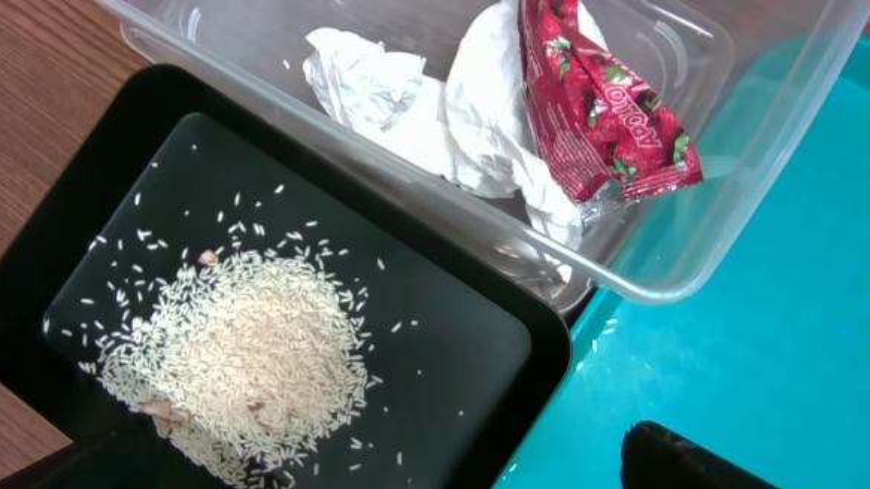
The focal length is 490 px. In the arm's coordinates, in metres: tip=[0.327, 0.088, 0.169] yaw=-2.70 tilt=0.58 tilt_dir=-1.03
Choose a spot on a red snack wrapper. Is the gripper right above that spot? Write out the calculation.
Red snack wrapper: at (609, 134)
Where the gripper would land: (413, 369)
Error right in the picture ≈ 0.087 m
Error up in the picture ≈ 0.106 m
Picture right, in the arm's axes = (cos(yaw), sin(yaw)) = (cos(-2.70), sin(-2.70)) = (-0.904, -0.427)
Picture up, in the arm's axes = (-sin(yaw), cos(yaw)) = (0.427, -0.904)
Move = error right × picture right + error up × picture up = 0.087 × (-0.904, -0.427) + 0.106 × (0.427, -0.904) = (-0.033, -0.133) m
Goal = tip + move = (0.327, 0.088) + (-0.033, -0.133) = (0.294, -0.045) m
Length of the move = √((-0.033)² + (-0.133)²) = 0.137 m
Lined up (within 0.02 m)? 0.137 ≥ 0.02, so no
